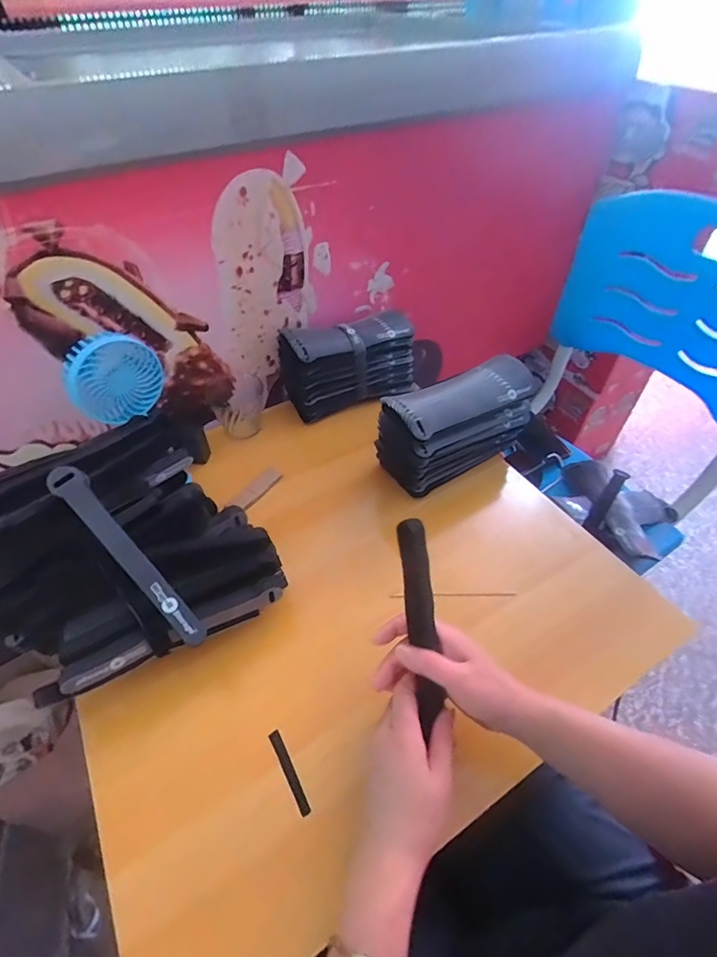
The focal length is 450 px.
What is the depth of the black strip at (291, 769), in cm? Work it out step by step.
Endpoints: (272, 731), (308, 816)
True span ≈ 8.3 cm
Span in the image = √((308 − 272)² + (816 − 731)²) = 92 px
Depth = focal length × true span ÷ span in the image = 450 × 8.3 ÷ 92 = 40.6 cm
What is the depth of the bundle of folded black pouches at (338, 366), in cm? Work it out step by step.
Endpoints: (282, 379), (413, 355)
True span ≈ 21.3 cm
Span in the image = √((413 − 282)² + (379 − 355)²) = 133 px
Depth = focal length × true span ÷ span in the image = 450 × 21.3 ÷ 133 = 72.1 cm
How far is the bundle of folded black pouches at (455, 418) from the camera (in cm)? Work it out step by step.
Endpoints: (376, 450), (536, 392)
True span ≈ 22.8 cm
Span in the image = √((536 − 376)² + (450 − 392)²) = 170 px
Depth = focal length × true span ÷ span in the image = 450 × 22.8 ÷ 170 = 60.4 cm
